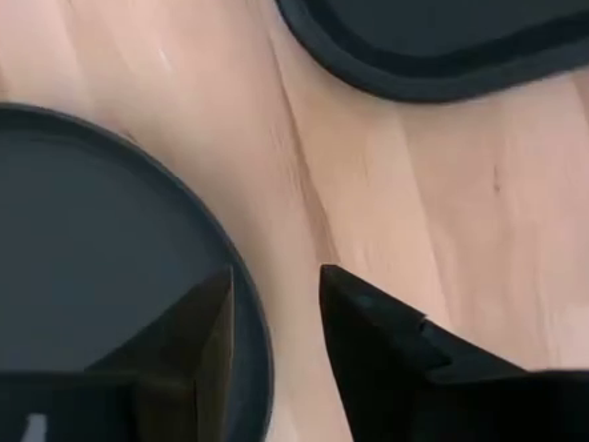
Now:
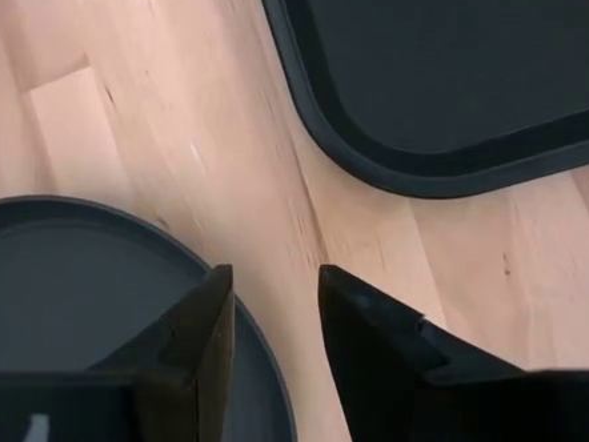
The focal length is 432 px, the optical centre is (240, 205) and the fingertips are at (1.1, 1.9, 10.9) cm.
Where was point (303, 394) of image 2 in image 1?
[281, 318]
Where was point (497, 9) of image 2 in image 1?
out of view
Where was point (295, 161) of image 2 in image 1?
[273, 63]
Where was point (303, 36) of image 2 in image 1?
out of view
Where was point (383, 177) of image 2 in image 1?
[370, 80]
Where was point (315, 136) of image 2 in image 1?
[296, 33]
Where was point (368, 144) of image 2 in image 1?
[355, 42]
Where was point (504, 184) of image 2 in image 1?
[499, 86]
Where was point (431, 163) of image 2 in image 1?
[422, 65]
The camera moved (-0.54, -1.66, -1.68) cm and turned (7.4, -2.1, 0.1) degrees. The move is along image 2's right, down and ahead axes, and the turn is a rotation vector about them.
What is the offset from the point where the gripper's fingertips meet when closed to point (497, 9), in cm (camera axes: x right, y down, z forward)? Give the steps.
Same point in image 1: out of view, so can't triangulate
Estimated depth ~ 20.3 cm
Right of the camera ~ 12.2 cm
Down from the camera ~ -9.3 cm
From the fingertips = (right, down, depth) - fingertips = (12.2, -9.3, 20.3) - (1.1, 1.9, 10.9) = (11.1, -11.2, 9.4) cm
Between the fingers? no
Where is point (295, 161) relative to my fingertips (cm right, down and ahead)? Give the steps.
Same point in image 1: (273, 63)
Lens distortion: small
Without the rotation = (273, 63) rotated by (-7.4, 2.1, -0.1) degrees = (287, 122)
Parallax in y = 122 - 161 = -39 px
Pixels from centre = 122 - 205 = -83 px
Depth = (focal length * move down - pixels from centre * move ahead) / parallax = (432 * (-1.66) - (-83) * (-1.68)) / (-39) = (-717.12 - 139.44) / (-39) = -856.56 / (-39) = 22.0 cm
Right of the camera = (x - centre x) * depth / focal length = (295 - 240) * 22.0 / 432 = 2.8 cm
Down from the camera = (y - centre y) * depth / focal length = (161 - 205) * 22.0 / 432 = -2.2 cm
From the fingertips = (right, down, depth) - fingertips = (2.8, -2.2, 22.0) - (1.1, 1.9, 10.9) = (1.7, -4.1, 11.1) cm
Between the fingers? no
